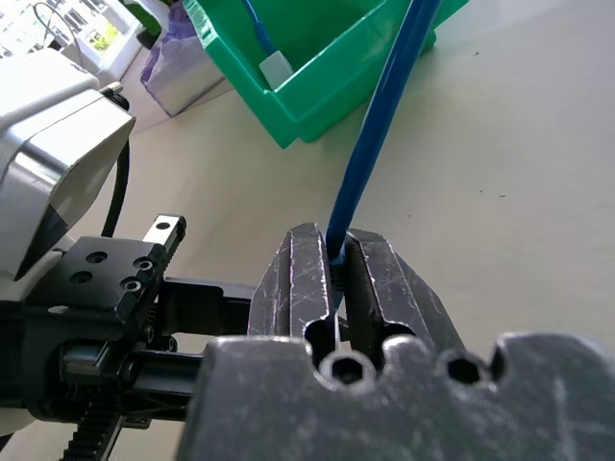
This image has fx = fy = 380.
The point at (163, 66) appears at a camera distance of 0.360 m.
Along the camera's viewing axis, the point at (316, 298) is 0.067 m out.
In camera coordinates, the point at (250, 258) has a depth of 0.216 m.
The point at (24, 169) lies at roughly 0.077 m from the camera.
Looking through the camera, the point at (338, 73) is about 0.215 m away.
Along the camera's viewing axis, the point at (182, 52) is 0.353 m out.
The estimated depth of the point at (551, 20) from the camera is 0.181 m.
